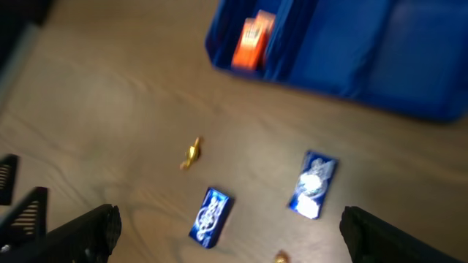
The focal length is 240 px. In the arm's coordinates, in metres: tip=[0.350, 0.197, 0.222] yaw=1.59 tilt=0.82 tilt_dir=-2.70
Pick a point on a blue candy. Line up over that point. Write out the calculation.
Blue candy: pixel (311, 185)
Where the gripper would land: (305, 198)
Gap right in the image ≈ 0.008 m
Gap up in the image ≈ 0.016 m
Image right, in the arm's axes = (cos(yaw), sin(yaw)) = (cos(1.59), sin(1.59)) = (-0.019, 1.000)
Image up, in the arm's axes = (-sin(yaw), cos(yaw)) = (-1.000, -0.019)
Move = gap right · image right + gap up · image up = 0.008 · (-0.019, 1.000) + 0.016 · (-1.000, -0.019) = (-0.016, 0.008) m
Goal = tip + move = (0.350, 0.197) + (-0.016, 0.008) = (0.334, 0.205) m
Length of the move = √((-0.016)² + 0.008²) = 0.018 m
Lined up before moving (within 0.02 m)? 0.018 < 0.02, so yes
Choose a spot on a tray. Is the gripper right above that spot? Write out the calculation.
Tray: pixel (365, 50)
Where the gripper would land: (305, 198)
Gap right in the image ≈ 0.084 m
Gap up in the image ≈ 0.188 m
Image right, in the arm's axes = (cos(yaw), sin(yaw)) = (cos(1.59), sin(1.59)) = (-0.019, 1.000)
Image up, in the arm's axes = (-sin(yaw), cos(yaw)) = (-1.000, -0.019)
Move = gap right · image right + gap up · image up = 0.084 · (-0.019, 1.000) + 0.188 · (-1.000, -0.019) = (-0.190, 0.080) m
Goal = tip + move = (0.350, 0.197) + (-0.190, 0.080) = (0.160, 0.277) m
Length of the move = √((-0.190)² + 0.080²) = 0.206 m
Lined up (within 0.02 m)? 0.206 ≥ 0.02, so no
